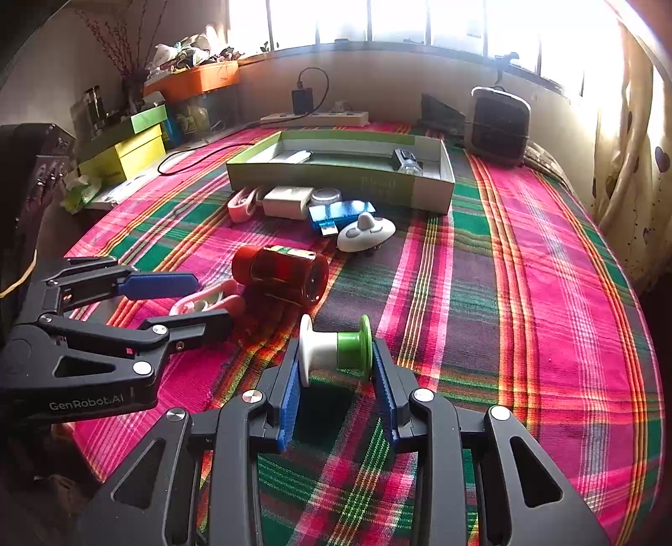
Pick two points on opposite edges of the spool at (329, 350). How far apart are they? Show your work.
Real size ≈ 3.1 cm
Edges: (298, 350), (372, 350)
Apparent size = 372 - 298 = 74 px
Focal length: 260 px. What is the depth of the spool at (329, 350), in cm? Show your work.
Depth = focal length * real size / apparent size = 260 * 3.1 / 74 = 10.9 cm
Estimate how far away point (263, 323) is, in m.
0.149
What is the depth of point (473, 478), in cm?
8.4
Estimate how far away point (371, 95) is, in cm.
50.9
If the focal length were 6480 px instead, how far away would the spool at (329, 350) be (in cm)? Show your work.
Depth = focal length * real size / apparent size = 6480 * 3.1 / 74 = 271.5 cm
